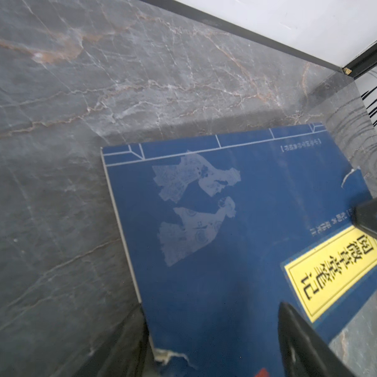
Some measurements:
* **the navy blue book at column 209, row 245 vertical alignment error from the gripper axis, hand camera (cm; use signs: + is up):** 1.3
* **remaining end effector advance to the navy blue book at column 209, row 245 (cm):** 2.6
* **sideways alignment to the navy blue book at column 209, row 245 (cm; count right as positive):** -0.3
